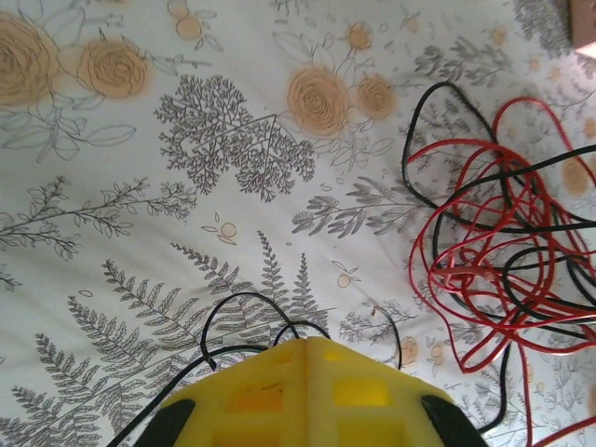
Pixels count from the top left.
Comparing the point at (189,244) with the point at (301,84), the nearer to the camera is the point at (189,244).
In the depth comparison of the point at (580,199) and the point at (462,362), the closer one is the point at (462,362).
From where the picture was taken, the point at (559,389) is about 0.294 m away.
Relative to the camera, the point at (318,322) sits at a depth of 0.202 m.
